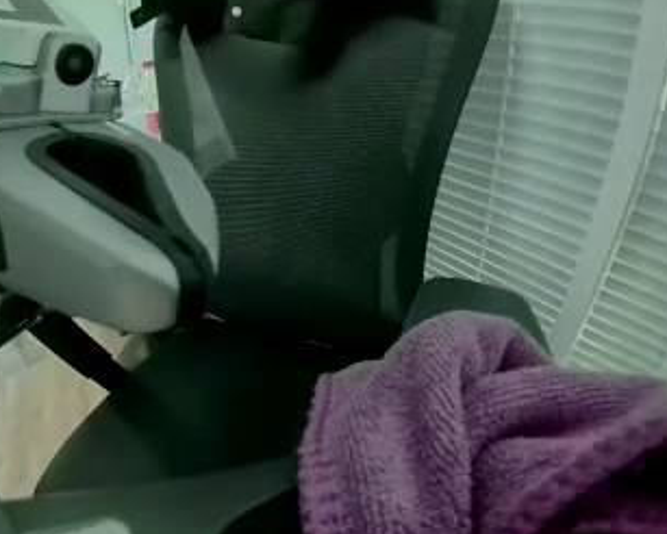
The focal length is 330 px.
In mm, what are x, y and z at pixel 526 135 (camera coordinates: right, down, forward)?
(243, -178, 362)

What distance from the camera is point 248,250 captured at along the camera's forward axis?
488mm

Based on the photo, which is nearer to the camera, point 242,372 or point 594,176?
point 594,176

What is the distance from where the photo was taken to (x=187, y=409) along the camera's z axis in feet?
1.508

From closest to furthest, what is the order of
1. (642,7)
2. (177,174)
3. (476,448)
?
1. (476,448)
2. (177,174)
3. (642,7)

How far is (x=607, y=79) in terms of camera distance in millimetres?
247

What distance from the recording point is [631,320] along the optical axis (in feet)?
1.016

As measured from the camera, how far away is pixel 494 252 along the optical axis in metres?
0.480

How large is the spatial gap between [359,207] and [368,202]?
0.013 m

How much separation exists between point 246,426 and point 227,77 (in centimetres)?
46.7

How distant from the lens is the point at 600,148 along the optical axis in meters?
0.283

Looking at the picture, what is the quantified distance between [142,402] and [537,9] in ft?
2.467

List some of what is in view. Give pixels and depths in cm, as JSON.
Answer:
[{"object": "cloth", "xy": [483, 489], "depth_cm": 5.4}]

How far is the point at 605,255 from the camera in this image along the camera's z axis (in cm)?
30.6

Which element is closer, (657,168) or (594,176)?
(657,168)

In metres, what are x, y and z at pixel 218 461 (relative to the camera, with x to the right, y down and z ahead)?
(-0.155, 0.239, 0.388)

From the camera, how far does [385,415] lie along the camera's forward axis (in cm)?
6.7

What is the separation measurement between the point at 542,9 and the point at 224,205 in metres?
0.484
